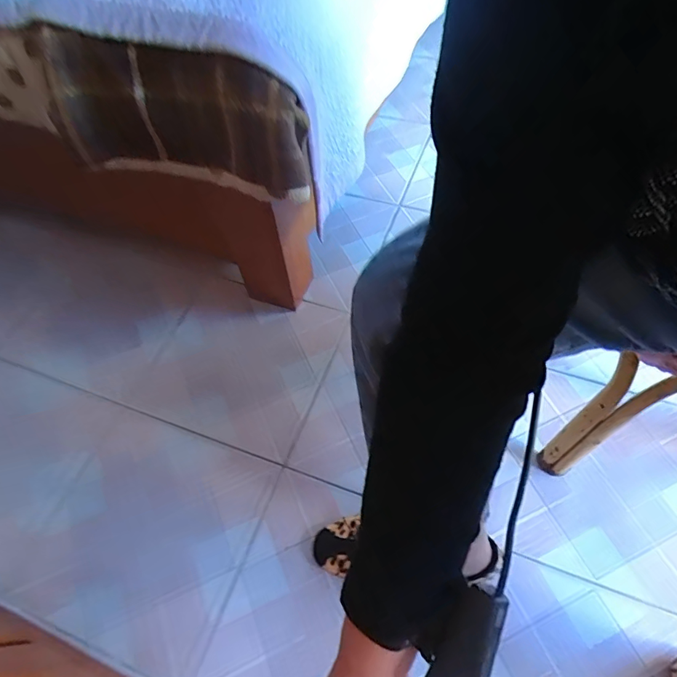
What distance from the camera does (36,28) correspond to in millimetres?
495

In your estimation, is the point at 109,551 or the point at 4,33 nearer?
the point at 4,33

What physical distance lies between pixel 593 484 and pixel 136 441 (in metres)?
0.701

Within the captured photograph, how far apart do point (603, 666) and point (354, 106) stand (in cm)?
78.6

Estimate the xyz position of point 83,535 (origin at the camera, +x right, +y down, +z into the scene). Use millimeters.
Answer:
(-369, 284, 650)

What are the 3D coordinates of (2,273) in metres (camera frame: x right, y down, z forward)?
(-0.683, -0.132, 0.915)

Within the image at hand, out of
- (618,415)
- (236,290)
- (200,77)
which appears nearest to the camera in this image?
(200,77)

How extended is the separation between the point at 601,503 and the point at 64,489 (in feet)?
2.586

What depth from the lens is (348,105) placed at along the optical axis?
0.603 metres

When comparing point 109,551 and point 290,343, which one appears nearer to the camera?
point 109,551

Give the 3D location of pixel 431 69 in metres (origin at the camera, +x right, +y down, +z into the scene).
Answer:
(0.259, -0.754, 1.258)

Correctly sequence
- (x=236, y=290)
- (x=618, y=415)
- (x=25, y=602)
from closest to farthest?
(x=618, y=415) < (x=25, y=602) < (x=236, y=290)

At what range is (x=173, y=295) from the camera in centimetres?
105.9

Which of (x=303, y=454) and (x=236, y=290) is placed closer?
(x=303, y=454)

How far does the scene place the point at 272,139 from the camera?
1.562 feet

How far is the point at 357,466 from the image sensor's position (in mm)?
685

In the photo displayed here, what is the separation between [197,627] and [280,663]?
119mm

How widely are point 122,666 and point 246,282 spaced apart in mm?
606

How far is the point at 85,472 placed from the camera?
2.273 feet

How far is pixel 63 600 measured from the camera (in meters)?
0.611

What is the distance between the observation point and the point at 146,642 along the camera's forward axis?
58.2 centimetres

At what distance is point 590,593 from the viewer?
58.8cm

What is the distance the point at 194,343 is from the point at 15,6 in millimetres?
508
